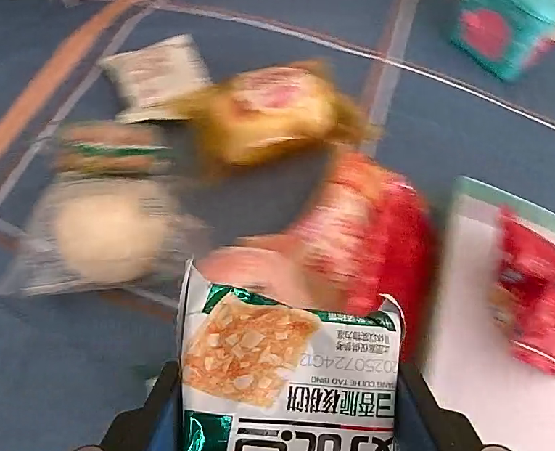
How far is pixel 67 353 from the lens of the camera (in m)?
0.194

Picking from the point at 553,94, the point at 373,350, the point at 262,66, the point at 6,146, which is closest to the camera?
the point at 373,350

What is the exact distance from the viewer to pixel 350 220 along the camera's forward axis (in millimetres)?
202

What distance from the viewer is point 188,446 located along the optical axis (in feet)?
0.310

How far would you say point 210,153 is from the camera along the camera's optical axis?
239mm

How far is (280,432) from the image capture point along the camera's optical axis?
0.097m

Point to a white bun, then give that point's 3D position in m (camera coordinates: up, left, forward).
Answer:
[104,242], at (-0.007, 0.075, 0.183)

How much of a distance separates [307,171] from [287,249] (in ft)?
0.257

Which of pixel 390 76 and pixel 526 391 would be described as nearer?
pixel 526 391

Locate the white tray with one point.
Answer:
(477, 355)

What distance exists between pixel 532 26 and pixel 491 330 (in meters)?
0.238

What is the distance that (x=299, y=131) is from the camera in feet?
0.797

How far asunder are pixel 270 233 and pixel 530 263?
0.447ft

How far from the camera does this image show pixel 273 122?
0.235 meters

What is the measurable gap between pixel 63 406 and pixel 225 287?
131 mm

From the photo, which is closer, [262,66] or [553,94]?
[262,66]

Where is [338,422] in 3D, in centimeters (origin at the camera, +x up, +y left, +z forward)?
(-4.7, -1.5, 9.9)

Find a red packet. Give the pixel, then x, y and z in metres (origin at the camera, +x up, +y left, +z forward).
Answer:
(375, 239), at (-0.006, -0.045, 0.200)

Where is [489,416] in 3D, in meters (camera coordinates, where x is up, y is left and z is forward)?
(-0.097, -0.109, 0.196)

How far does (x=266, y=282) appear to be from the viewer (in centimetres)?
18.6

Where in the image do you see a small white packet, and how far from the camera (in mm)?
(158, 75), 269 mm
